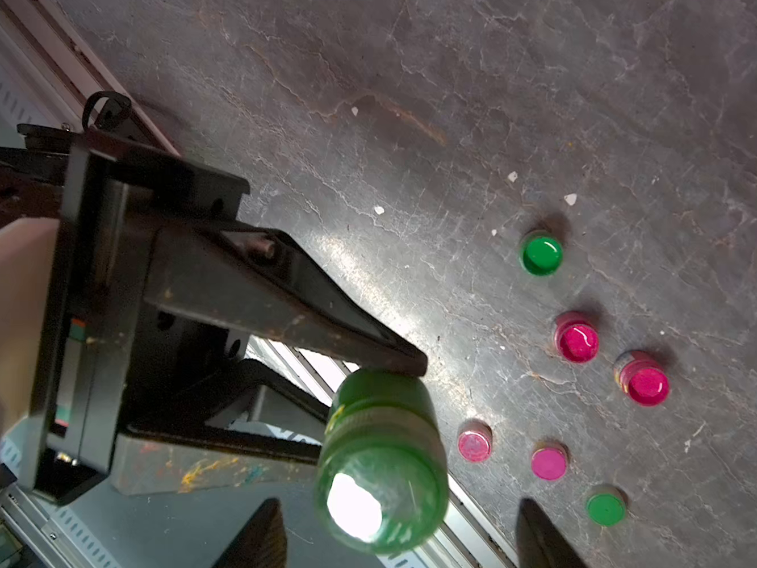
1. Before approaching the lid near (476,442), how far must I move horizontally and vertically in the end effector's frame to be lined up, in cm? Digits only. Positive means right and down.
6.7, 17.8
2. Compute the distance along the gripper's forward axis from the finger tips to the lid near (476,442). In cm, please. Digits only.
20.6
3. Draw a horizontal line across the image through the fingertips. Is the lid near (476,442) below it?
no
